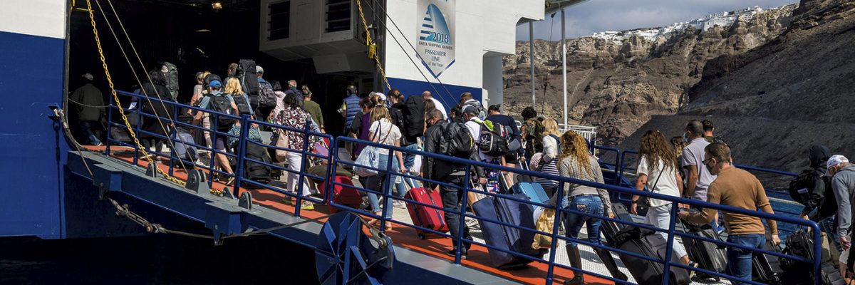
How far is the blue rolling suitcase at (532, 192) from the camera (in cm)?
776.2
